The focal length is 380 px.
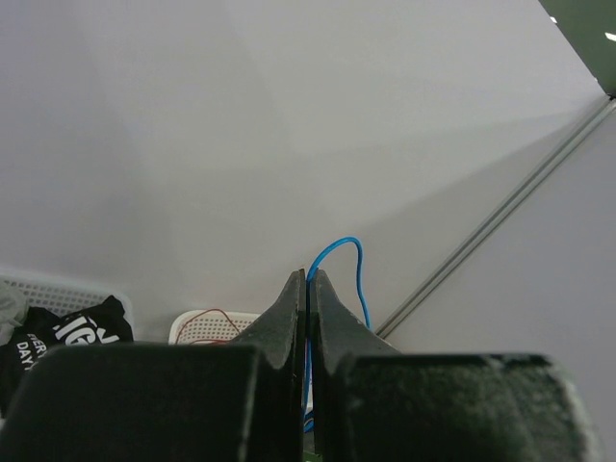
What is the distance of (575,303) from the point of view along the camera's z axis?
2.520 feet

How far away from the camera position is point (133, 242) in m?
0.676

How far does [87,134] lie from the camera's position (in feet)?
1.757

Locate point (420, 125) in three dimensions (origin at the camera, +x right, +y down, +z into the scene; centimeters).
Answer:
(20.1, -20.2, 70.8)

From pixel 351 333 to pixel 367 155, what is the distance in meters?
0.660

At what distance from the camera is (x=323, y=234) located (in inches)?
32.08

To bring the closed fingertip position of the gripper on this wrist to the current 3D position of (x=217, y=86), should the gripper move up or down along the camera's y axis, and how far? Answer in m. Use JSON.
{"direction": "up", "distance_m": 0.234}

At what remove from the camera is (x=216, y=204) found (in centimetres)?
68.2

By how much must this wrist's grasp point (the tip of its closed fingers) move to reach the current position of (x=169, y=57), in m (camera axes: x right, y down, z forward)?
(-0.193, -0.257, 0.358)

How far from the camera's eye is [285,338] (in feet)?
0.271

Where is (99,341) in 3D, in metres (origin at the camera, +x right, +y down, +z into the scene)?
(-0.351, 0.178, 0.613)

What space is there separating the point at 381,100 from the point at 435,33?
130mm

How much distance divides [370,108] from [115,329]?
58.9cm

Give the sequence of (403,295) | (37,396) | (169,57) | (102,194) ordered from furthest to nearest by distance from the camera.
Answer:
(403,295) > (102,194) > (169,57) > (37,396)

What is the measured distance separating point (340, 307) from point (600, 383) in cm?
84.6

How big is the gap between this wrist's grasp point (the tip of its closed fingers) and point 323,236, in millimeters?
670

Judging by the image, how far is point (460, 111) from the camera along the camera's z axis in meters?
0.714

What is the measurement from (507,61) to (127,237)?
29.62 inches

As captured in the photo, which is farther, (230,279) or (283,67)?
(230,279)

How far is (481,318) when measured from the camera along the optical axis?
2.998 feet

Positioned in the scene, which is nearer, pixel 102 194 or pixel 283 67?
pixel 283 67

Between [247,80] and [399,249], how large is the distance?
55.2cm

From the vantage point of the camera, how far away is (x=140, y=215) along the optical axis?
0.646 meters

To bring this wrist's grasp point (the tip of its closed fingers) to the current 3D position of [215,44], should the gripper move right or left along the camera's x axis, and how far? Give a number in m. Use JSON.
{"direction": "left", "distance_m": 0.134}

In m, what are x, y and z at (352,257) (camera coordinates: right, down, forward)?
(0.092, 0.058, 0.890)

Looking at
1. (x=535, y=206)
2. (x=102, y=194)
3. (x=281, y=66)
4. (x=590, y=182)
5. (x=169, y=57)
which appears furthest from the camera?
(x=535, y=206)

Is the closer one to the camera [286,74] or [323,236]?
[286,74]
